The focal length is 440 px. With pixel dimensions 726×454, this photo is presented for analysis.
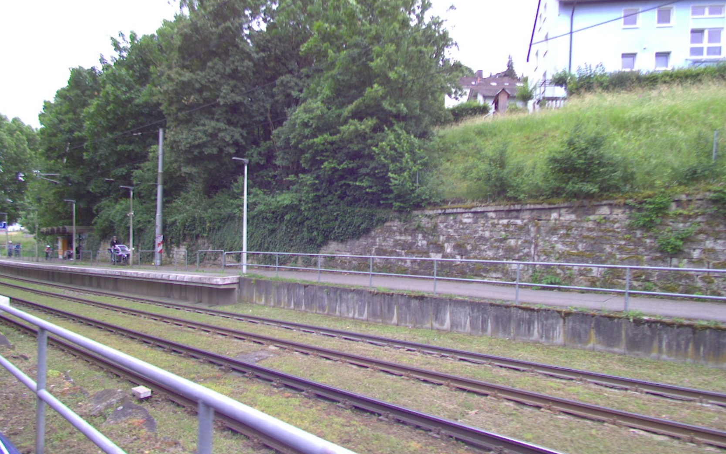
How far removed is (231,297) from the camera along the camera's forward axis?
1559 centimetres

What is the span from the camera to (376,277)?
14.3m

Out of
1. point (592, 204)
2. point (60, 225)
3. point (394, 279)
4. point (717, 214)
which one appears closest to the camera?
point (717, 214)

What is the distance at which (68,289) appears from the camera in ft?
75.6

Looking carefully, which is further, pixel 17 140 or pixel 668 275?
pixel 17 140

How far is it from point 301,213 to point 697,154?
12.6 meters

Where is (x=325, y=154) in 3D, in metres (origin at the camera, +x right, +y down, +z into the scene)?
(-1.39, -2.58, 16.00)

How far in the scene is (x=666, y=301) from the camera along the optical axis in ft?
30.1

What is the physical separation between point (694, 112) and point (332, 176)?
36.5 ft

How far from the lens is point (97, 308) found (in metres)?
16.2

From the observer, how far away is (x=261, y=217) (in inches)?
751

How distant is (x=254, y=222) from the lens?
63.6 ft

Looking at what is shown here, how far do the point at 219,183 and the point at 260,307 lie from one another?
12.4 metres

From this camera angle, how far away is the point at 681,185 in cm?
1001

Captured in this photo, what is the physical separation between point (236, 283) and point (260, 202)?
18.9ft

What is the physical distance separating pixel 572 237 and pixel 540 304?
301 cm

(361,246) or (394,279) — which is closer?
(394,279)

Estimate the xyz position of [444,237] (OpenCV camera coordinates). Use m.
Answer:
(2.53, 0.31, 13.68)

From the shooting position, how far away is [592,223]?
36.4 feet

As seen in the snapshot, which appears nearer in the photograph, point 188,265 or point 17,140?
point 188,265

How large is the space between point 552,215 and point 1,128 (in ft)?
292

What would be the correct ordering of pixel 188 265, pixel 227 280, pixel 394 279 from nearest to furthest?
pixel 394 279, pixel 227 280, pixel 188 265

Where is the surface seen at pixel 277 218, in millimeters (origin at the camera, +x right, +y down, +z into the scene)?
(-3712, -368, 18670)
